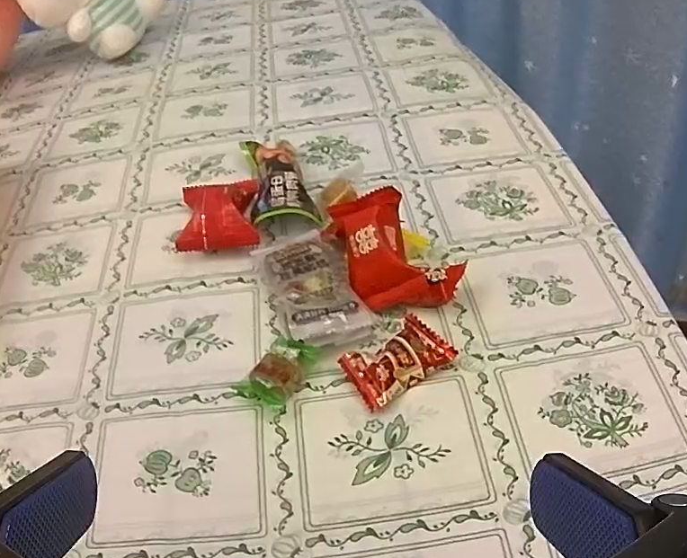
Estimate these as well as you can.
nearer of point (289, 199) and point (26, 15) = point (289, 199)
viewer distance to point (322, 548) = 27.3 centimeters
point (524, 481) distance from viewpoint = 28.8 centimeters
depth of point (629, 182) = 103.4 centimeters
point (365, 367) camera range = 33.0 centimeters
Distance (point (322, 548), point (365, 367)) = 9.4 centimeters
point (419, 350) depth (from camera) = 33.7 centimeters
